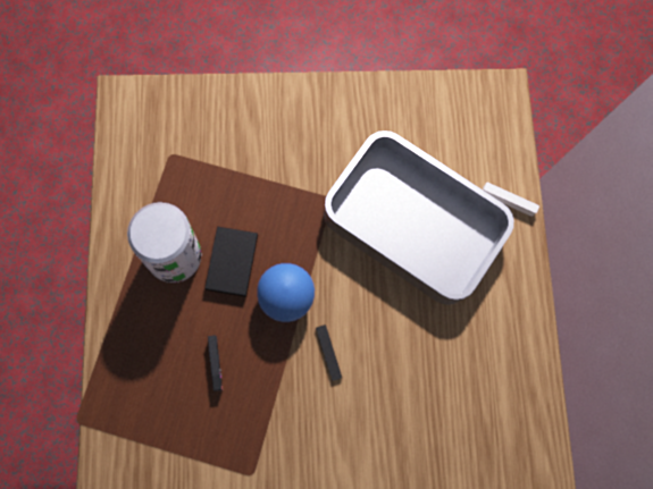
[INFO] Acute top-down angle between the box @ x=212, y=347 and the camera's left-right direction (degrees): 81°
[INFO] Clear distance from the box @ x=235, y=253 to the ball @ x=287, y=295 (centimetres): 1.6 centimetres
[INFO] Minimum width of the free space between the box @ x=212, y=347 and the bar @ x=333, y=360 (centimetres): 11.7 centimetres
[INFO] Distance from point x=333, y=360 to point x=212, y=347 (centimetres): 14.0 centimetres
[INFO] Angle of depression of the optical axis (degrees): 76°
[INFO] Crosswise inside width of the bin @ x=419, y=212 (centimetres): 12.1 centimetres
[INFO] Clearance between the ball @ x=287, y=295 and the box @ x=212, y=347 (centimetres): 6.2 centimetres
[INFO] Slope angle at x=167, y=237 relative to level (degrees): 0°
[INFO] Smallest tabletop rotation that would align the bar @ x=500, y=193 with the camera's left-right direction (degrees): 25°
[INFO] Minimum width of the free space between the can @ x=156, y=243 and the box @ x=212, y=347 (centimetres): 7.5 centimetres
